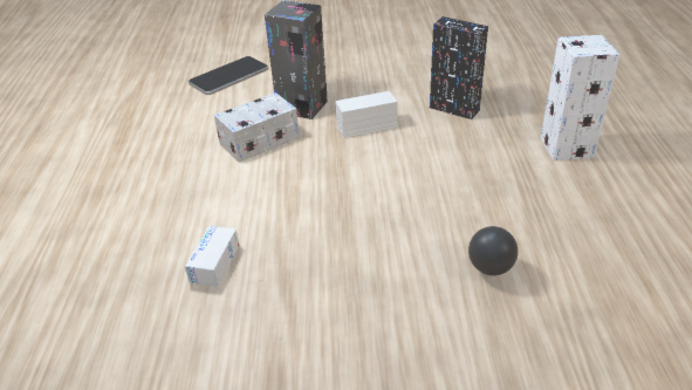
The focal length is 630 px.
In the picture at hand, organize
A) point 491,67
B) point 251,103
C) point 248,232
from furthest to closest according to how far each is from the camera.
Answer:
1. point 491,67
2. point 251,103
3. point 248,232

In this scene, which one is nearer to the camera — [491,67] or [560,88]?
[560,88]

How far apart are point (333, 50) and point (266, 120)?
1.314 feet

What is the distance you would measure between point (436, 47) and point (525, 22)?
48.6 cm

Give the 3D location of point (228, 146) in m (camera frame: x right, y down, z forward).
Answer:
(-0.201, -0.083, 1.097)

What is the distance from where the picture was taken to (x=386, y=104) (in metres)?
1.117

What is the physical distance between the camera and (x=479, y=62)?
1.101 meters

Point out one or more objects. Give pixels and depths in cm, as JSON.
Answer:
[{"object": "box", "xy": [297, 55], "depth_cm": 111.1}, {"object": "block", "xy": [367, 114], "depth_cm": 111.7}, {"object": "ball", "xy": [493, 251], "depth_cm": 81.4}]

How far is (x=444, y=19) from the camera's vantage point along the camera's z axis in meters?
1.109

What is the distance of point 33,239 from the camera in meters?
0.957

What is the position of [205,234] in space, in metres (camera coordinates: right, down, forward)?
(-0.197, 0.056, 0.899)

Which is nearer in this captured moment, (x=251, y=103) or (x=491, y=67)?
(x=251, y=103)

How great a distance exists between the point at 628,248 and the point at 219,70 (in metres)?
0.875

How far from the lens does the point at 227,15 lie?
5.192 feet

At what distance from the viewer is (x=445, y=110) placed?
3.890ft

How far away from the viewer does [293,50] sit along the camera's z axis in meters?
1.109

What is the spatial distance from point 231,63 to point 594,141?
2.493 ft

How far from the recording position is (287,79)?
3.779 feet
